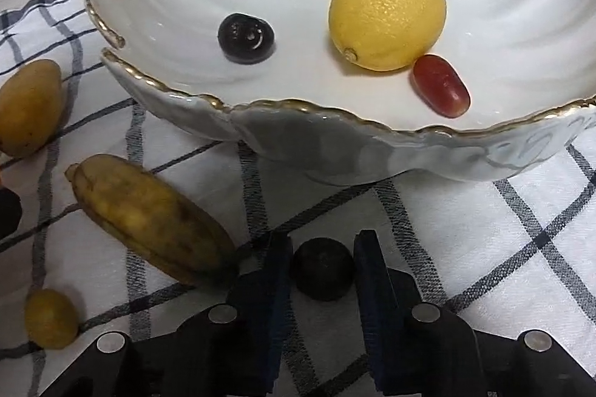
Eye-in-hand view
Which sits closer to the camera, the white scalloped bowl or the dark plum, in this frame?
Answer: the white scalloped bowl
the depth at the lemon?
Answer: 15.1 centimeters
The small dark fruit @ (324, 266) from the dark plum @ (247, 36), distance?
Answer: 12.0 centimeters
The small dark fruit or the red grape: which one is nearer the camera?
Answer: the small dark fruit
